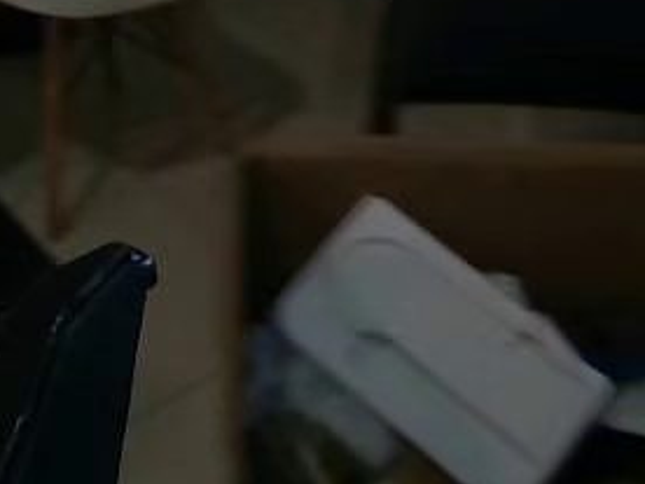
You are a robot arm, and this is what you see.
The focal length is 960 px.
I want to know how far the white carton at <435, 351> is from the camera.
56.9 cm
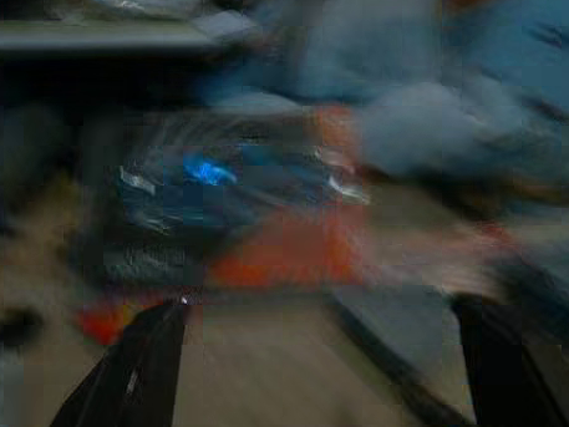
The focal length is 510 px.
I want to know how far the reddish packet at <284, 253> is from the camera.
20.5 cm
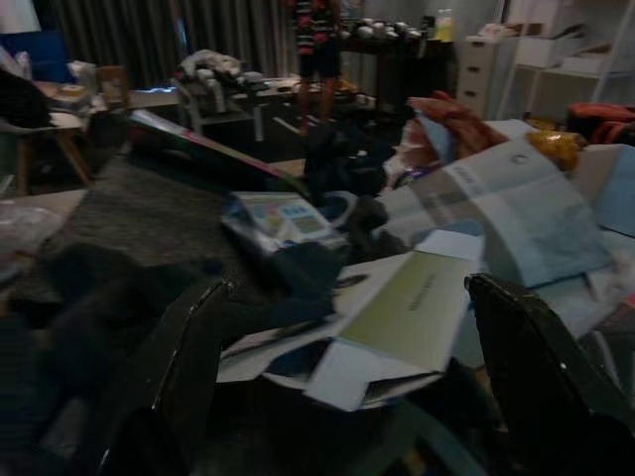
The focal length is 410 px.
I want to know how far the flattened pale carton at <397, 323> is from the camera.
17.2 cm
